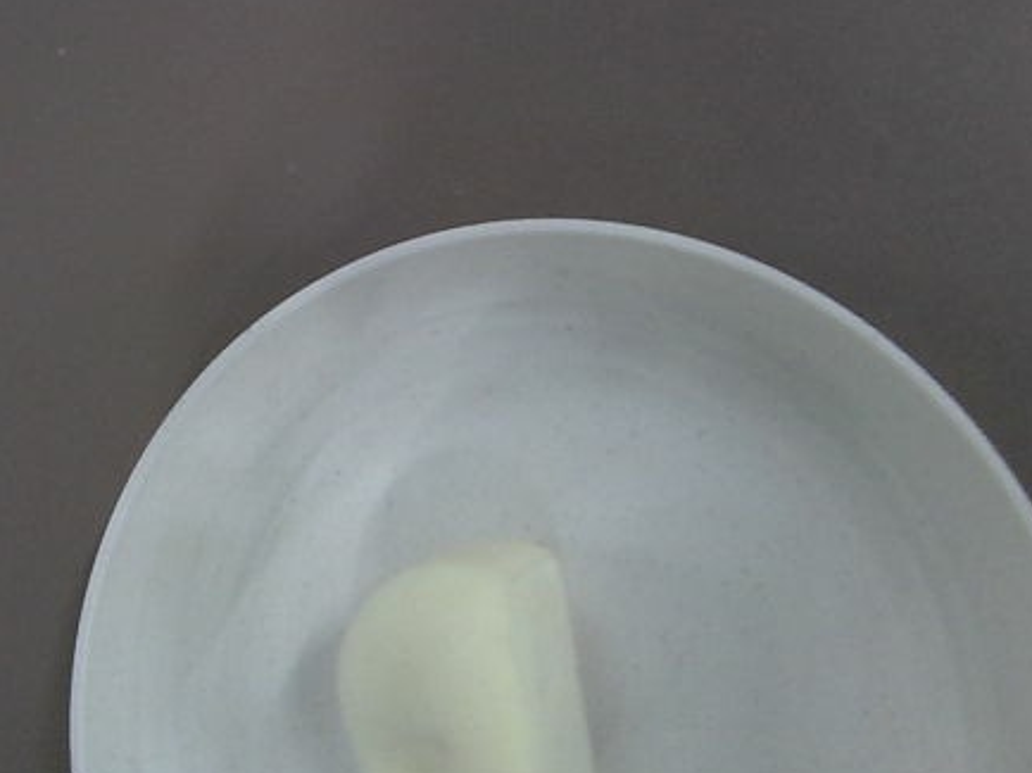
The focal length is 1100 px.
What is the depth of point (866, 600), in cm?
21.9
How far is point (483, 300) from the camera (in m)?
0.243
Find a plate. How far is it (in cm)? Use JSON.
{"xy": [831, 629], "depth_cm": 22.0}
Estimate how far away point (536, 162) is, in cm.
26.4
